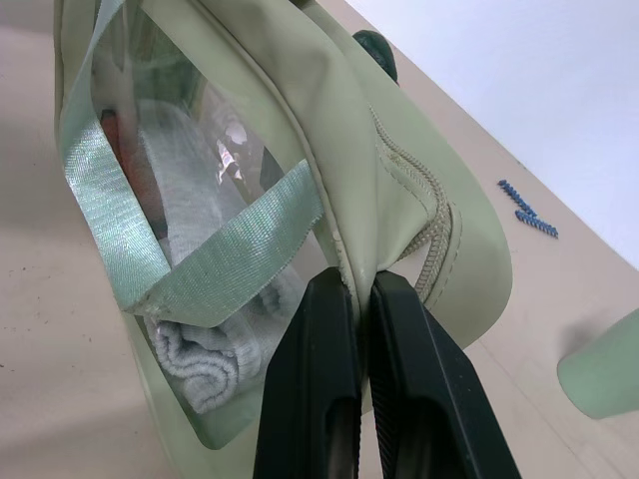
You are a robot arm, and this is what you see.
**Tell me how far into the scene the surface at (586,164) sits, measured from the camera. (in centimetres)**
about 56.6 centimetres

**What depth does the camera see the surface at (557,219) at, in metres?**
about 0.548 metres

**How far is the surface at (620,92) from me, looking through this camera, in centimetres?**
about 51.9 centimetres

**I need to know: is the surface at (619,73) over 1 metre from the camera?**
no

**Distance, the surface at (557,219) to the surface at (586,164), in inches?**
about 3.9 inches

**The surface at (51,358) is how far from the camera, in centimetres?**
about 17.9 centimetres

